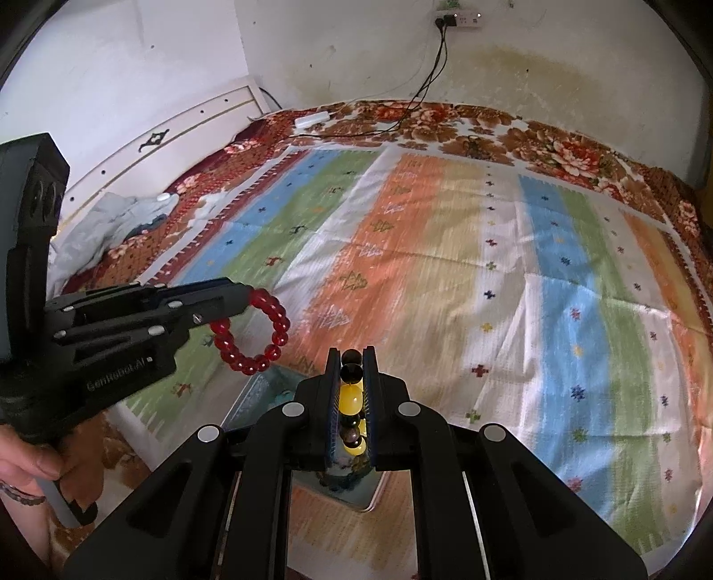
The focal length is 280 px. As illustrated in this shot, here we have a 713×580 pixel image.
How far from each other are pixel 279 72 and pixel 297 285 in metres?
1.186

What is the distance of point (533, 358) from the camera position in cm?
27.2

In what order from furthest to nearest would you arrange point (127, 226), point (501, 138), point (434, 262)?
point (501, 138) > point (127, 226) > point (434, 262)

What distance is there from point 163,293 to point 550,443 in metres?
0.357

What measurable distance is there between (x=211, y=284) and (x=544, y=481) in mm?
176

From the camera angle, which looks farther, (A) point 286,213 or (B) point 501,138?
(B) point 501,138

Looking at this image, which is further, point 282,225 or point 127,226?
point 127,226

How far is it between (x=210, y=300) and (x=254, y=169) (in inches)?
29.96

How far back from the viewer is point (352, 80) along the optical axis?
88.2cm

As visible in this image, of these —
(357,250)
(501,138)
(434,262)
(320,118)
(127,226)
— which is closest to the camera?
(434,262)

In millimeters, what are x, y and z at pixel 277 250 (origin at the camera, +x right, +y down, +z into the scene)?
(-133, -72, 453)

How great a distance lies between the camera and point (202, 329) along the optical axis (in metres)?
0.348

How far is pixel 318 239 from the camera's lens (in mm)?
461

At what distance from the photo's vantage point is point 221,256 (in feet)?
1.525

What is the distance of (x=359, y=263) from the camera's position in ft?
1.356

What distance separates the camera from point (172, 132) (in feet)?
2.443

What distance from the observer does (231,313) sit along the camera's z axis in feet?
0.455

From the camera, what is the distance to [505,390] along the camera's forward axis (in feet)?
0.831

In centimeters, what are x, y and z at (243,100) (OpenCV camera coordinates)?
(-52.4, -90.2, 97.5)

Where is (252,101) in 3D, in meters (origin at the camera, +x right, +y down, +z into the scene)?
(-0.496, -0.917, 1.015)

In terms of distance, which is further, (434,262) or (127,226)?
(127,226)

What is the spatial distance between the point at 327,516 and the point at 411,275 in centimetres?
31.9

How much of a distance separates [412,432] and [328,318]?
285 mm
